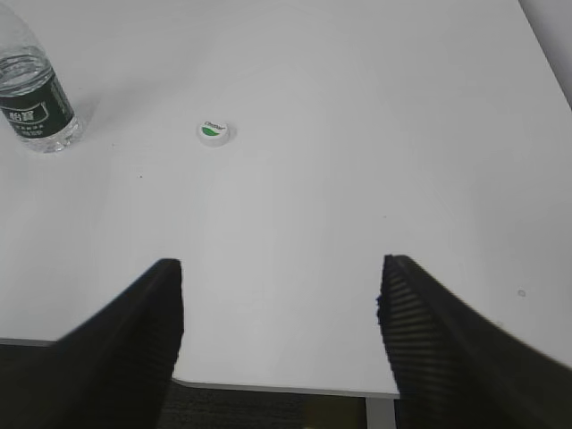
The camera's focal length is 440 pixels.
fingertip-to-bottle lateral offset:
Left: 0.224 metres
the white cap forward offset from the jaw tips along the tool axis:
0.372 metres
depth to the bottle:
0.407 metres
L/R offset from the fingertips to the white cap:
Left: 0.071 metres
